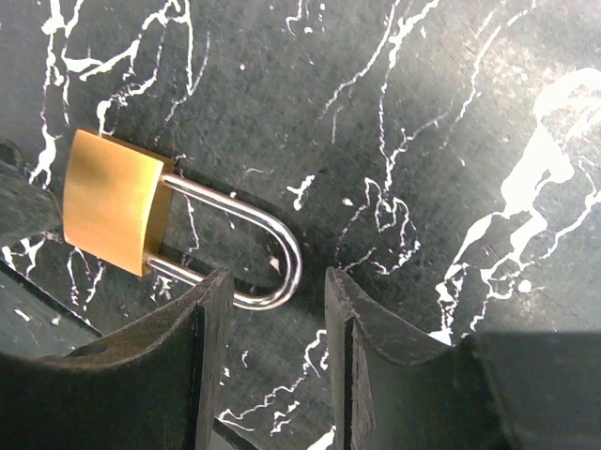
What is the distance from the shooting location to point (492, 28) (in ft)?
0.434

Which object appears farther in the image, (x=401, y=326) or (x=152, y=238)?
(x=152, y=238)

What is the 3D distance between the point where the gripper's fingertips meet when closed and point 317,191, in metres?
0.039

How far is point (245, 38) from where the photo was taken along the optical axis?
158 mm

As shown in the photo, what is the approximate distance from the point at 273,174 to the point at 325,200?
0.95 inches

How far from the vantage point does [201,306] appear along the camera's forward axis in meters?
0.102

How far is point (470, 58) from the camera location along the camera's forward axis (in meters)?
0.136

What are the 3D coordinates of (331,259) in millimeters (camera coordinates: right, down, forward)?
(13, 14, 170)

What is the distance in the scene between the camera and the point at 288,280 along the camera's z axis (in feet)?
0.563

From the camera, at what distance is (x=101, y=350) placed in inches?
2.90

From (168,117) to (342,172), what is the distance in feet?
0.264

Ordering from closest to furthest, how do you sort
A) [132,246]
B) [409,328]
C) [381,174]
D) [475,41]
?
[409,328] < [475,41] < [381,174] < [132,246]

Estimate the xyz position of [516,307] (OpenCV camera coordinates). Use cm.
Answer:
(8.1, 3.1, 15.2)

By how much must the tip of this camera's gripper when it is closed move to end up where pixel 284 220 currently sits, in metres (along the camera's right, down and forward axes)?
(0.002, -0.021, 0.024)

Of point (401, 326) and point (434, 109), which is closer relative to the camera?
point (401, 326)

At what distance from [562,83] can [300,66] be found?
8.9cm

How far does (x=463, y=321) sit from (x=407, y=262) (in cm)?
3.2

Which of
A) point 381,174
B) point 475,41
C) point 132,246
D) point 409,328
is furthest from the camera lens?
point 132,246

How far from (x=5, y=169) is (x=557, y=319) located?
236 mm

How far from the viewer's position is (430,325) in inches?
6.45

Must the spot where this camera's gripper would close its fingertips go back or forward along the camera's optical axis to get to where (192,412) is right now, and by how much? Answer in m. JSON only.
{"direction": "back", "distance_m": 0.060}

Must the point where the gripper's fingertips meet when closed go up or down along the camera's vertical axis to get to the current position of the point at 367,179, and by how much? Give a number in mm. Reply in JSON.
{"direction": "up", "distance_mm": 37}

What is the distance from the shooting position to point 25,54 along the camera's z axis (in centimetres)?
19.3

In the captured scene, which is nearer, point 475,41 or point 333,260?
point 475,41

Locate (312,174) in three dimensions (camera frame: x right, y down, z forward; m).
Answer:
(0.005, -0.020, 0.164)

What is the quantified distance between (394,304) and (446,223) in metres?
0.039

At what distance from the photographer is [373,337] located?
0.080 meters
